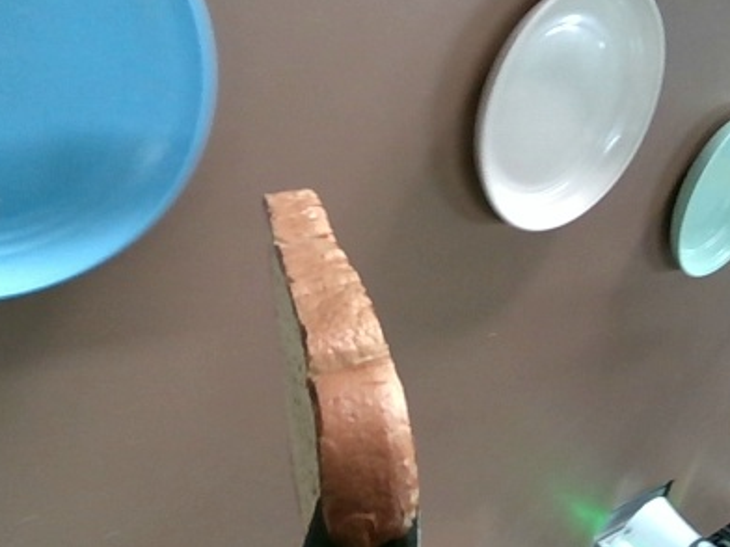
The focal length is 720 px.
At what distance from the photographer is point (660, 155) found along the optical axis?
684mm

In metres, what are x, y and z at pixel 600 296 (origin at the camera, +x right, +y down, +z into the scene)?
(0.247, 0.024, 0.741)

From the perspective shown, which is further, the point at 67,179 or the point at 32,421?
the point at 32,421

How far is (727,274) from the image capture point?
0.920 metres

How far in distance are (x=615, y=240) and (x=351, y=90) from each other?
0.381 meters

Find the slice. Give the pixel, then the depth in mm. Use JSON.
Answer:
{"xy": [347, 386], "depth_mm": 131}

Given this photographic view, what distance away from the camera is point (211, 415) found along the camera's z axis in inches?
19.46

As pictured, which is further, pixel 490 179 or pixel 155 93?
pixel 490 179

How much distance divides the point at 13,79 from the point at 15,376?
6.41 inches

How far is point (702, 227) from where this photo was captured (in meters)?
0.788

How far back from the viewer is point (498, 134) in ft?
1.695

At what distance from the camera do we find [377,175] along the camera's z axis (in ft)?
1.581

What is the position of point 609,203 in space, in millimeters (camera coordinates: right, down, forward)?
(233, -66, 671)

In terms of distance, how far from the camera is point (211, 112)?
363 mm

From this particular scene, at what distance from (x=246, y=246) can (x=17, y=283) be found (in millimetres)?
136

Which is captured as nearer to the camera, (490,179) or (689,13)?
(490,179)

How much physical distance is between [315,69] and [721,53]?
0.455 meters

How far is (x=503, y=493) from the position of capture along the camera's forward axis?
819mm
